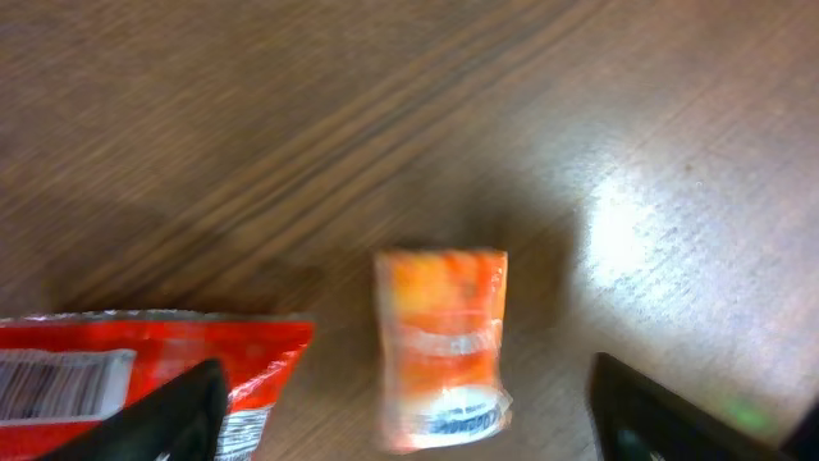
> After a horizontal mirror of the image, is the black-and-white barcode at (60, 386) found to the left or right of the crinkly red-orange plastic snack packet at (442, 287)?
Right.
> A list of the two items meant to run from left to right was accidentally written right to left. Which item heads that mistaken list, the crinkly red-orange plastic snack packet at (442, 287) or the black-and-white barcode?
The crinkly red-orange plastic snack packet.
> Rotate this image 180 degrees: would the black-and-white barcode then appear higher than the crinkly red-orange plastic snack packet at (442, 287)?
Yes.
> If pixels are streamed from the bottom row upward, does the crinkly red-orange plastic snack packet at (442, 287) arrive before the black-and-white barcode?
No.
